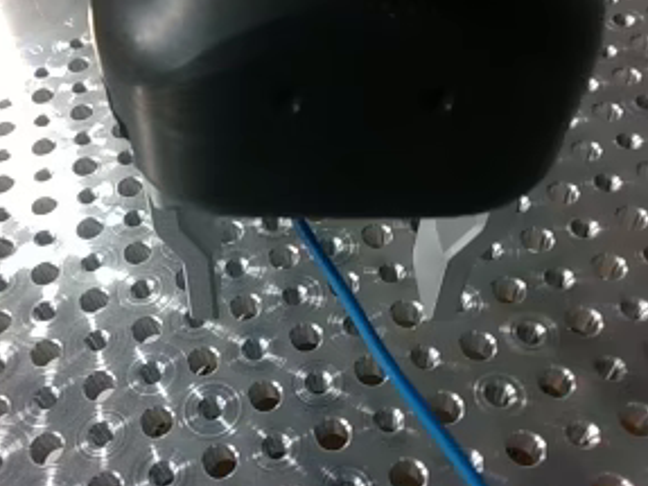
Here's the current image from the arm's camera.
depth of the spot at (603,417)
Give it in inches.

6.7 inches

depth of the spot at (366,421)
Give it in inches.

6.7 inches

depth of the spot at (269,367)
Give it in inches.

7.1 inches

